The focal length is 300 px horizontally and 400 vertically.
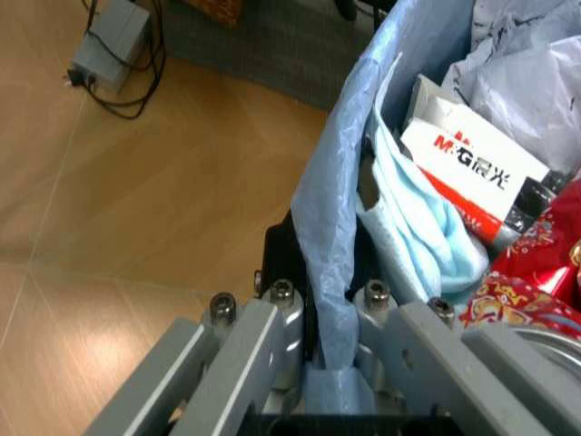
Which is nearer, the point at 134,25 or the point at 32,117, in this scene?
the point at 32,117

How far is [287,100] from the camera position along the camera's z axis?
3.658ft

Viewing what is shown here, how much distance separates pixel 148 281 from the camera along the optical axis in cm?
80.1

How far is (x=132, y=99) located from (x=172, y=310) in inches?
20.77

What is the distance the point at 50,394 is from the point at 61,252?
0.845 ft

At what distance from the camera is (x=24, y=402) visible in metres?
0.657

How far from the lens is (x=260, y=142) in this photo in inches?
40.49

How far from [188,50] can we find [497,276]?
1103 mm

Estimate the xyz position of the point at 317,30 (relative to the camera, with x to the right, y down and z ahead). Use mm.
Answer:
(109, -536, 1116)

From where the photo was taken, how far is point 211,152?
3.166ft

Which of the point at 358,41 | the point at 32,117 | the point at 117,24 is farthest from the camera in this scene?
the point at 358,41

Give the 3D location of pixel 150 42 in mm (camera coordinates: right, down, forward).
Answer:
(-481, -460, 1020)

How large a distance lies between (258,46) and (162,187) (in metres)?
0.483

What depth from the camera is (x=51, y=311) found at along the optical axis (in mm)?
719

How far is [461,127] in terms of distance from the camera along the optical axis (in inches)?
5.17

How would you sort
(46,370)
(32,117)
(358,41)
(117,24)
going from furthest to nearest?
(358,41) → (117,24) → (32,117) → (46,370)

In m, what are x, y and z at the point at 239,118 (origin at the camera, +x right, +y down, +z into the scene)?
(-0.172, -0.263, 1.033)

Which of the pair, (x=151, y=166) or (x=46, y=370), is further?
(x=151, y=166)

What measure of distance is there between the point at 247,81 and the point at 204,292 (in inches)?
23.64

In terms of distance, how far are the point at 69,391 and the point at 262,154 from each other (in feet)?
2.340

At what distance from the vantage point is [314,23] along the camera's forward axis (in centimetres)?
112.3

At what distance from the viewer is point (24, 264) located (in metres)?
0.732

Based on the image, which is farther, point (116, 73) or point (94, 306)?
point (116, 73)
